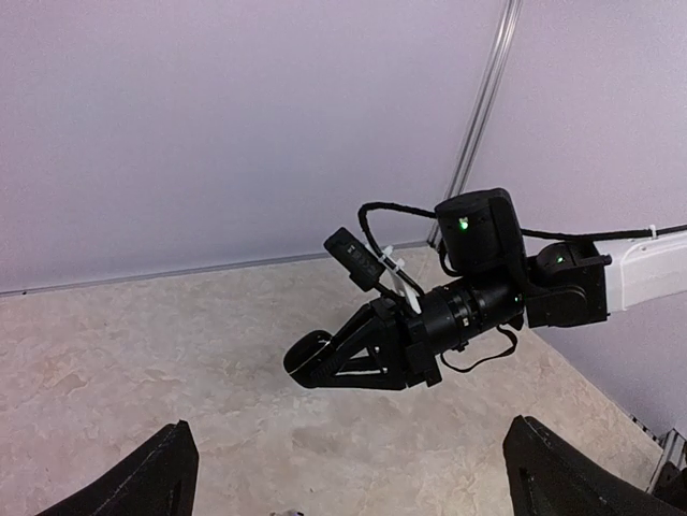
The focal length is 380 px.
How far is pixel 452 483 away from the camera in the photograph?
376 millimetres

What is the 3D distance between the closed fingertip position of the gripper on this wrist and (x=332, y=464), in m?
0.329

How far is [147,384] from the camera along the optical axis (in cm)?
39.8

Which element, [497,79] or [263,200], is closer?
[263,200]

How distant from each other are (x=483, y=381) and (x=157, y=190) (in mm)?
586

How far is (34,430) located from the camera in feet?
0.940

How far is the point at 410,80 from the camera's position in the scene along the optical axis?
0.675m

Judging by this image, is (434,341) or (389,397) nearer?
(434,341)

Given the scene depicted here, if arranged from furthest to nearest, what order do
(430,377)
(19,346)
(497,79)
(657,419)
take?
(497,79) > (657,419) > (19,346) > (430,377)

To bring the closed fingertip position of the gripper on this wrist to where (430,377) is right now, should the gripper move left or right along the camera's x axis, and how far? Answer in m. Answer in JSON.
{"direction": "right", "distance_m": 0.070}

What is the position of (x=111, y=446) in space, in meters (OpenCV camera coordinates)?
(-0.245, 0.197, 0.312)

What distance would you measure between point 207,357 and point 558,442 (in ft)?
1.505

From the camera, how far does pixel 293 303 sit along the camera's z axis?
60.6 centimetres

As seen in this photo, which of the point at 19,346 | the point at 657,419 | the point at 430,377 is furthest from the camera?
the point at 657,419

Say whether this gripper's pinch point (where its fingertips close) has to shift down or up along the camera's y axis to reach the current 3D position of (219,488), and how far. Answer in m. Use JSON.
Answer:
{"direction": "down", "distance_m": 0.177}

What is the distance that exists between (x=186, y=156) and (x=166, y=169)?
0.036m

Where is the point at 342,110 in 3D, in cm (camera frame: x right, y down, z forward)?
(-0.3, -26.2, 63.8)

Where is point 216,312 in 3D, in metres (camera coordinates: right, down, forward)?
(-0.191, 0.079, 0.540)

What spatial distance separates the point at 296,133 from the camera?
2.025 ft

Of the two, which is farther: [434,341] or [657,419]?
[657,419]

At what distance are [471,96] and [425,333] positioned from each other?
27.04 inches

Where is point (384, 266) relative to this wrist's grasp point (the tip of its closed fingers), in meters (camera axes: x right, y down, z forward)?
(0.032, -0.045, 0.220)

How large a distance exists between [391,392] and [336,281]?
259 millimetres

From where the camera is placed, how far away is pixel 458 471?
0.392 m

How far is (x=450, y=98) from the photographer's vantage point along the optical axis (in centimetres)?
75.2

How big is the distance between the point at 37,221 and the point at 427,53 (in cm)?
75.0

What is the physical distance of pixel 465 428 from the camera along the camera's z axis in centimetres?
45.3
